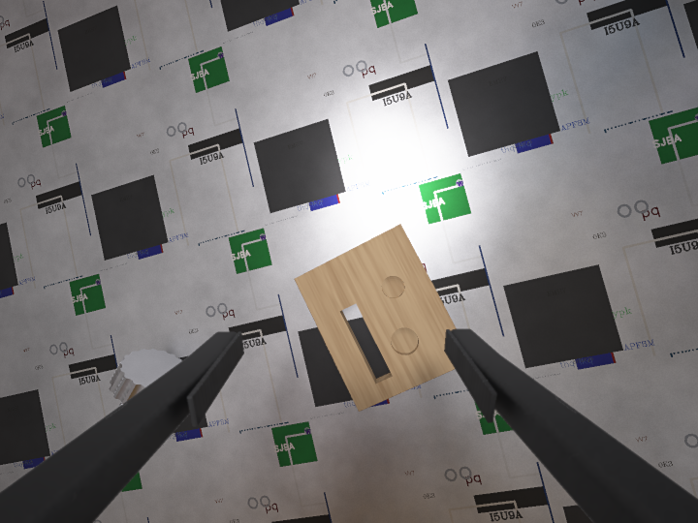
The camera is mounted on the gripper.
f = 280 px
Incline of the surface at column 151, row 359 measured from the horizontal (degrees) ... 90
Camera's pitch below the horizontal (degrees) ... 82
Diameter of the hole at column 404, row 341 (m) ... 0.02
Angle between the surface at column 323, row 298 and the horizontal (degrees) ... 0
